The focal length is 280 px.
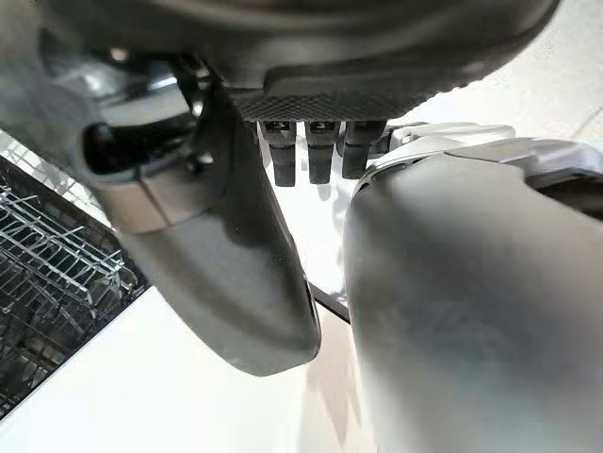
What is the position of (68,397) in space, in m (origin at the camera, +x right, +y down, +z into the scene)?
(-0.270, 0.188, 0.328)

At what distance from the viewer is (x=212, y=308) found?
0.217ft

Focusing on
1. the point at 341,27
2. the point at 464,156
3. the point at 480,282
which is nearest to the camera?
the point at 341,27

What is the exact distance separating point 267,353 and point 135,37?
75mm

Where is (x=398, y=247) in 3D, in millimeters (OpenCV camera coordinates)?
(32, 4, 94)

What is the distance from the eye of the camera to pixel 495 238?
0.080m

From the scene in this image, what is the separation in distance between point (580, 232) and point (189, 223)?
95 mm

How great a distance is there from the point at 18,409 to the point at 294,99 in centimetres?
43.1

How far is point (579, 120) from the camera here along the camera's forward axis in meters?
0.583

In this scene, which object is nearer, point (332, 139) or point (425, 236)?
point (425, 236)

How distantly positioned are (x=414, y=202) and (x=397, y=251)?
0.028 meters

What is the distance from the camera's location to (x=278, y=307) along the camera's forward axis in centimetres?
7.2

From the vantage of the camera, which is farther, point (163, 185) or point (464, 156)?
point (464, 156)

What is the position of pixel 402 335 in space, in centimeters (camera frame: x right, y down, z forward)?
(2.6, 2.6, 7.3)

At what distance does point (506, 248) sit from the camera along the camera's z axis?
0.076 meters

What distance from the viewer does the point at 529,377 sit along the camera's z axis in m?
0.054

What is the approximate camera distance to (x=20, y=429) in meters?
0.276

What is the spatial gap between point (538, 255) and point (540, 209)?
2.0 cm

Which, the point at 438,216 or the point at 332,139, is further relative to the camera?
the point at 332,139

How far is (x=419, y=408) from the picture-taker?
2.47 inches

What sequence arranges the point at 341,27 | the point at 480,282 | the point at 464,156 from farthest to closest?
the point at 464,156 → the point at 480,282 → the point at 341,27

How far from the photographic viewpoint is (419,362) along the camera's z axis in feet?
0.220
